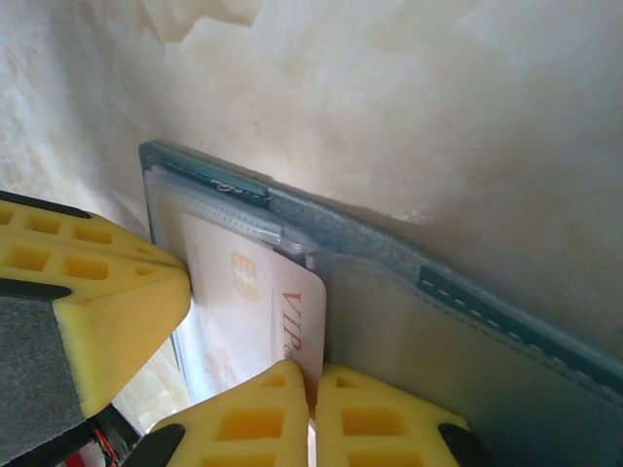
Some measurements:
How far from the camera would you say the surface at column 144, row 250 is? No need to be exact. 11 centimeters
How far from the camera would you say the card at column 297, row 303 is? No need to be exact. 9 centimeters
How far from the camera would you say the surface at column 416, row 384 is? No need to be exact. 8 centimeters
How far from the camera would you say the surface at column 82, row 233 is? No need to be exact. 11 centimeters
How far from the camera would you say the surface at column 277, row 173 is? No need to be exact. 9 centimeters
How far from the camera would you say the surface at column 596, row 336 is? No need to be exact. 6 centimeters
